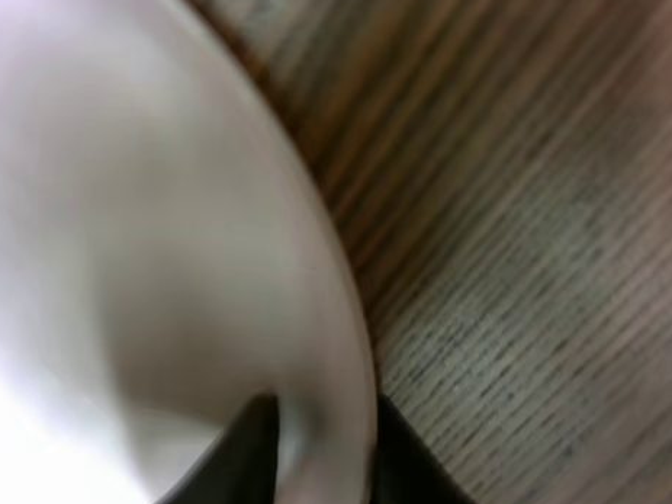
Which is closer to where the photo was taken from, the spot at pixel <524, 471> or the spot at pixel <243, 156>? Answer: Measured from the camera, the closer of the spot at pixel <524, 471> and the spot at pixel <243, 156> is the spot at pixel <243, 156>.
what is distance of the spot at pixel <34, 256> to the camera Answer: The depth of the spot at pixel <34, 256> is 0.082 m.
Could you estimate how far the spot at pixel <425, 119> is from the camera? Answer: The spot at pixel <425, 119> is at a depth of 0.077 m.
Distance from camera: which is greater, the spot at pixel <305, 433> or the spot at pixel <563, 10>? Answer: Of the two, the spot at pixel <305, 433> and the spot at pixel <563, 10>, the farther is the spot at pixel <305, 433>.
